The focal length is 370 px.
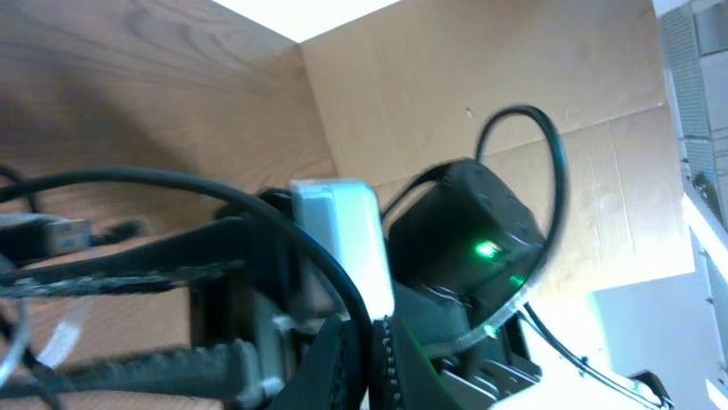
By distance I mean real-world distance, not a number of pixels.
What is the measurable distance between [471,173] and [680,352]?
4.778 meters

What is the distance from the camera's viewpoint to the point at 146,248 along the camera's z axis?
0.429 feet

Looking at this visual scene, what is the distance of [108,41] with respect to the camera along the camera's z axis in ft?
1.292

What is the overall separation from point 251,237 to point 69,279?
60 millimetres

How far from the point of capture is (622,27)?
78.0 cm

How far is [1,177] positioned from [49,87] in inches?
3.80

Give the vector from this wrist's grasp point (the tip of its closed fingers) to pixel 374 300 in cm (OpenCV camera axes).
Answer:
(0.3, -0.6, 1.4)

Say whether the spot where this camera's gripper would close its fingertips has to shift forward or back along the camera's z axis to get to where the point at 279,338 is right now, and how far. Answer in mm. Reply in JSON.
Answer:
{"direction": "forward", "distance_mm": 43}

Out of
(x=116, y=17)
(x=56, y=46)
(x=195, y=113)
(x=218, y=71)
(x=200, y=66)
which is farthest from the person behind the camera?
(x=218, y=71)

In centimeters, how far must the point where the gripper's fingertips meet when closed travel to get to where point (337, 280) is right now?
1.6

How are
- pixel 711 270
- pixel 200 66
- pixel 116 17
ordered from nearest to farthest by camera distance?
pixel 116 17 < pixel 200 66 < pixel 711 270

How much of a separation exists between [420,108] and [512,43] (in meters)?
0.249

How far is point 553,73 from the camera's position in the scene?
83.1 cm

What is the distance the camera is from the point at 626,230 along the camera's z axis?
2.927 ft

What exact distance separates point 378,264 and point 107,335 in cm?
32.2

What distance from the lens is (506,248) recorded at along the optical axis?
17.2 centimetres

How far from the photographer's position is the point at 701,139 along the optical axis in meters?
3.009

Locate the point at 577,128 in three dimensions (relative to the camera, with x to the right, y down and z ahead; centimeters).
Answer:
(48.8, -17.9, 85.2)

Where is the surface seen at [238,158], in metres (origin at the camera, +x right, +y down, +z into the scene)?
(-0.199, -0.072, 0.572)

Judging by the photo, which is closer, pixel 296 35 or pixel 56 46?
pixel 56 46

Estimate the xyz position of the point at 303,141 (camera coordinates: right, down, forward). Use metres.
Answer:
(-0.142, -0.142, 0.825)

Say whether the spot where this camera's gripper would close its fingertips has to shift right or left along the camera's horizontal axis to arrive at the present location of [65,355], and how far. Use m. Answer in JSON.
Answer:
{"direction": "left", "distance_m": 0.233}

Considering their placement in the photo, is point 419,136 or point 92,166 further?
point 419,136

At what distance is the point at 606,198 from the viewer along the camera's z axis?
0.881m

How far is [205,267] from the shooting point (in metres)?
0.139

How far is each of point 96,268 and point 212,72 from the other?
0.513 metres

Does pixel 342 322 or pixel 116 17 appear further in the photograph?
pixel 116 17
